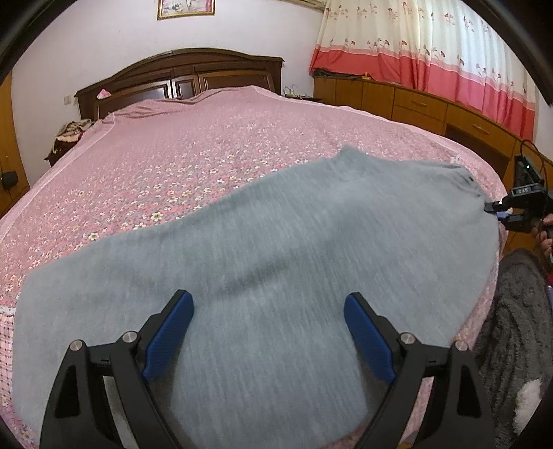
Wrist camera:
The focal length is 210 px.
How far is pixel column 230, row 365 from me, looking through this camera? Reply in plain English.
The distance between the lens and pixel column 230, row 365 is 8.9 cm.
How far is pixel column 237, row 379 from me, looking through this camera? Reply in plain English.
The distance between the lens and pixel column 237, row 379 is 8.3 cm.
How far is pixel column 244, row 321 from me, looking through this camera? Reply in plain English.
The distance between the lens and pixel column 244, row 321 is 10.8 cm.
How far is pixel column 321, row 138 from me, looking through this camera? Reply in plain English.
The distance between the lens and pixel column 321, row 138 is 40.6 cm.
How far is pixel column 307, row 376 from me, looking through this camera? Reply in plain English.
The distance between the lens and pixel column 307, row 376 is 8.4 cm.
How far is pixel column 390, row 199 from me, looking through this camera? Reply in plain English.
The distance between the lens and pixel column 390, row 199 is 19.9 cm.
